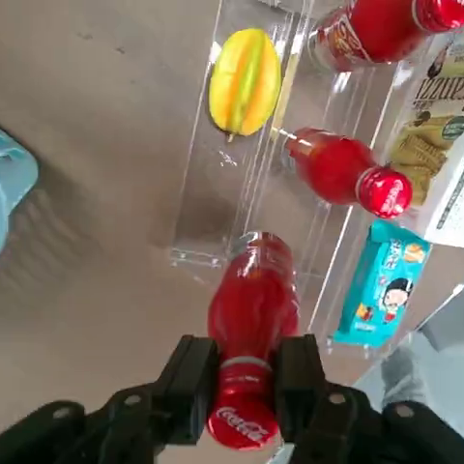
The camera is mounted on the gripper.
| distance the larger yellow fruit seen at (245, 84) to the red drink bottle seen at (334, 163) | 16 centimetres. |
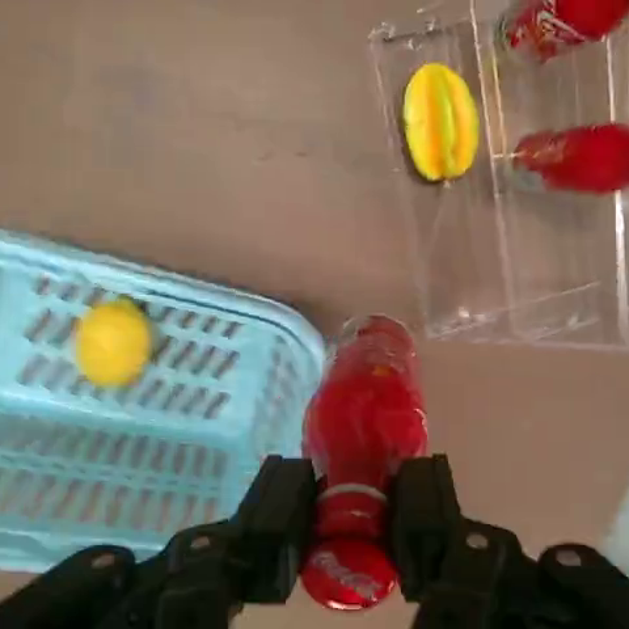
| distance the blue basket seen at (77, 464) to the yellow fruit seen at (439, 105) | 46 centimetres. |
